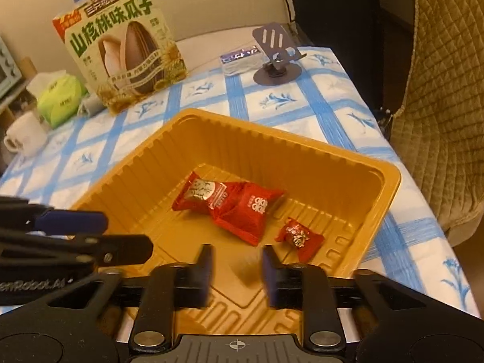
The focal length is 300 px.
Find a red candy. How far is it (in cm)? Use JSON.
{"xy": [294, 232], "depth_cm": 25.8}
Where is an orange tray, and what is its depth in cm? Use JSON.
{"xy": [341, 193], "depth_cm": 26.4}
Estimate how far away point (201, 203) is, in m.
0.308
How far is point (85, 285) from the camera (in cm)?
7.9
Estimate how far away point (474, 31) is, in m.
0.430
